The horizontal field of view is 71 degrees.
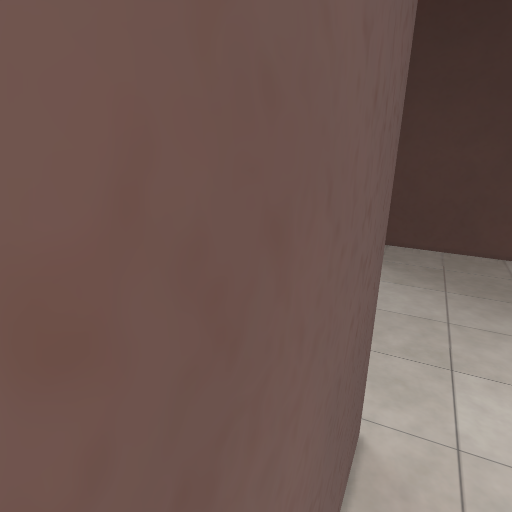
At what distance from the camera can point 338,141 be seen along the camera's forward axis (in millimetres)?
422

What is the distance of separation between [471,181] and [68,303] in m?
4.437

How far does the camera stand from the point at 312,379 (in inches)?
19.29

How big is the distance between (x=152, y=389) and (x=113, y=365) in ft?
0.107

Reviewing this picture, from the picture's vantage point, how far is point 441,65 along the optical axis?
3616 millimetres

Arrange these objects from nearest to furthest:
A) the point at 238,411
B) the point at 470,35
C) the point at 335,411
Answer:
the point at 238,411
the point at 335,411
the point at 470,35

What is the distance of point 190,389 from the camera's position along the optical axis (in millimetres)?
197

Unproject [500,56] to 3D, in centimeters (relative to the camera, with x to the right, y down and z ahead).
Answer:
(233.8, -190.8, 340.1)

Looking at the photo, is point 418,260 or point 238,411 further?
point 418,260

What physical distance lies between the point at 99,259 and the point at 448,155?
4.385 metres

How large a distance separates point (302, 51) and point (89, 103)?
21.4 cm

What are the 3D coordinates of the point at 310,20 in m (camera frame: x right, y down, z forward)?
(0.043, -0.186, 0.280)

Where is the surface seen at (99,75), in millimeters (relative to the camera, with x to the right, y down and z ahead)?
(-51, -59, 116)

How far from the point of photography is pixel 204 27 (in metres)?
0.161

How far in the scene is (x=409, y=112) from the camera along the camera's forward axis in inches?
151.70

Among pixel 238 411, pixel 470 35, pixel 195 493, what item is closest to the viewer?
pixel 195 493

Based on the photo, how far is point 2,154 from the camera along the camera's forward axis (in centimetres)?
9.3

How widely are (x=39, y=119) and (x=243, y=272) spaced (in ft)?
0.508

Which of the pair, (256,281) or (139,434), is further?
(256,281)

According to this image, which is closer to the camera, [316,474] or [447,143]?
[316,474]

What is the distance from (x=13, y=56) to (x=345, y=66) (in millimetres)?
384

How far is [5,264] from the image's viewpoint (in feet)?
0.321

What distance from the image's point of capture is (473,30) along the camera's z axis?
3432 mm
